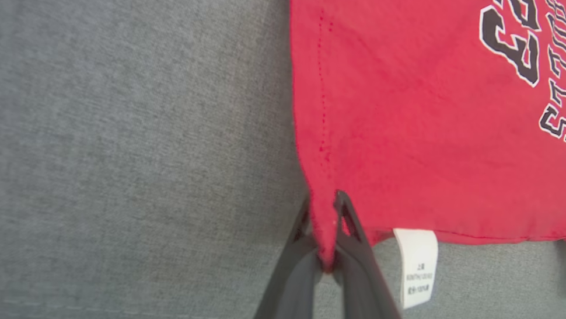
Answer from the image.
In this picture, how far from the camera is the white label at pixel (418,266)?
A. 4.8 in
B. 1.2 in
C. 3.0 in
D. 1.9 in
A
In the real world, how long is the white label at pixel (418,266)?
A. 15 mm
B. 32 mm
B
